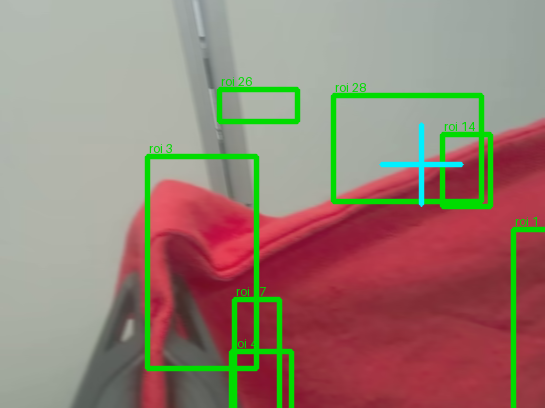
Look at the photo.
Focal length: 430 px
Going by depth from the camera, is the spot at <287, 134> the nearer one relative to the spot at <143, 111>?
No

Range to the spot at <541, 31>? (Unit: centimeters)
90.5 cm

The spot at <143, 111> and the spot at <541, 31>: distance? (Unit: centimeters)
72.7 cm

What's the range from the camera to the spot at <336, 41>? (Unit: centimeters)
75.0 cm

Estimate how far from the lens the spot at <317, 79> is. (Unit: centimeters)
74.8 cm

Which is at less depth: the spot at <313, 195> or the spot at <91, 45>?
The spot at <91, 45>

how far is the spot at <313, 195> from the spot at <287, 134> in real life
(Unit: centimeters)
11.6 cm

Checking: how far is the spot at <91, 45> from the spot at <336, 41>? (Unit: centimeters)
38.7 cm

